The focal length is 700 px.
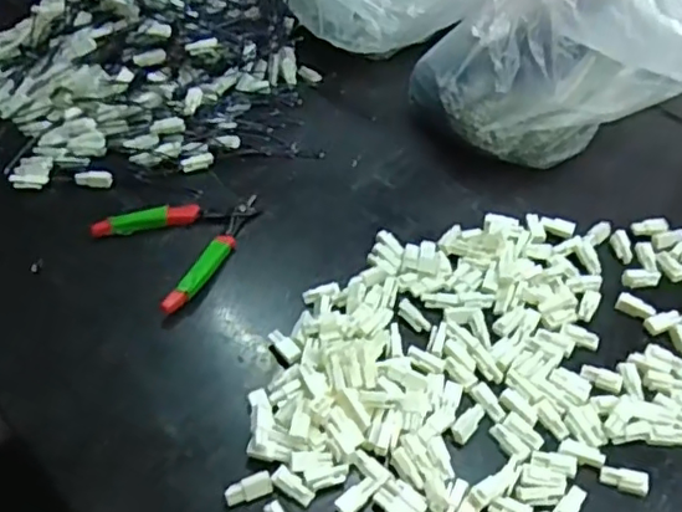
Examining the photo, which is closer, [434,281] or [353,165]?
[434,281]

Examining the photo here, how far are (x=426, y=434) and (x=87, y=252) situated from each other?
275mm

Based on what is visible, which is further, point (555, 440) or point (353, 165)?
point (353, 165)

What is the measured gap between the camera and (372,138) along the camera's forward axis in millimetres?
605

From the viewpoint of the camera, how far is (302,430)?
0.398m

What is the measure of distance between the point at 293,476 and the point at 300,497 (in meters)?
0.012

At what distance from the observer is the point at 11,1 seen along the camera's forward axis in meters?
0.780

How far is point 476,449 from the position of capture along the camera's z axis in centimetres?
40.4

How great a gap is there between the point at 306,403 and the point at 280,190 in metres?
0.204

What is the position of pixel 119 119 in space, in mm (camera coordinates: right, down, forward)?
(-183, -113, 575)

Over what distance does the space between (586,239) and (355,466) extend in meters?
0.253

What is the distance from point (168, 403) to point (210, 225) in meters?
0.150

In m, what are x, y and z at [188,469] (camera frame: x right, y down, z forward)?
(-0.086, 0.119, 0.390)

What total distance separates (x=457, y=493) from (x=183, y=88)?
0.395 meters

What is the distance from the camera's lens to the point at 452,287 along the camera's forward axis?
484 mm

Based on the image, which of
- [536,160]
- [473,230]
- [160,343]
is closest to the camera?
[160,343]

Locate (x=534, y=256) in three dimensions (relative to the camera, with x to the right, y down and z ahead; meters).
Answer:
(0.140, 0.000, 0.505)

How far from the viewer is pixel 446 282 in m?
0.485

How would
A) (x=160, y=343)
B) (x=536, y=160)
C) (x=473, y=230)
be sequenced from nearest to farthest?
(x=160, y=343) < (x=473, y=230) < (x=536, y=160)

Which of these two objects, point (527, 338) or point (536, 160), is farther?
point (536, 160)

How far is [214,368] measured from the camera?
432 mm

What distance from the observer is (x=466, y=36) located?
0.578 m

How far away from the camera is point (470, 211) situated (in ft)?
1.793
